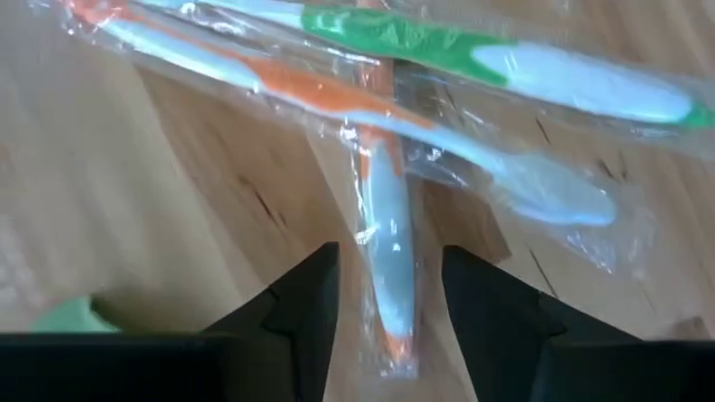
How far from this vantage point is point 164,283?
0.405 ft

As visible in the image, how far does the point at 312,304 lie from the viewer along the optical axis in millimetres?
70

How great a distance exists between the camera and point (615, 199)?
108 mm

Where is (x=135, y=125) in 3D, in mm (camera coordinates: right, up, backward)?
(-76, 27, -121)

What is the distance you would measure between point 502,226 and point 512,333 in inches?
1.96

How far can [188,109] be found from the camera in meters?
0.119

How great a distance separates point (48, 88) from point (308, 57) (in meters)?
0.092

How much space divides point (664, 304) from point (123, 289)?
0.574 feet

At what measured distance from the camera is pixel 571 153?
108mm

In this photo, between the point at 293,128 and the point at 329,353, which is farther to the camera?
the point at 293,128

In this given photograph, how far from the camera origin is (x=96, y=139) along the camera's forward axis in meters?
0.123

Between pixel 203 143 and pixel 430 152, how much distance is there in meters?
0.074

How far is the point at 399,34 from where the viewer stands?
0.100 m

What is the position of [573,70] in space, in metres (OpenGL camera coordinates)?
(0.058, 0.036, -0.098)

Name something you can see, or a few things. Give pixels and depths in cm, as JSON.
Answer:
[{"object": "green toothbrush", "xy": [447, 46], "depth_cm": 9.8}]

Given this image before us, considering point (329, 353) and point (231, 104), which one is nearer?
point (329, 353)

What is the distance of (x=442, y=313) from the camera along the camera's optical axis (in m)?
0.115
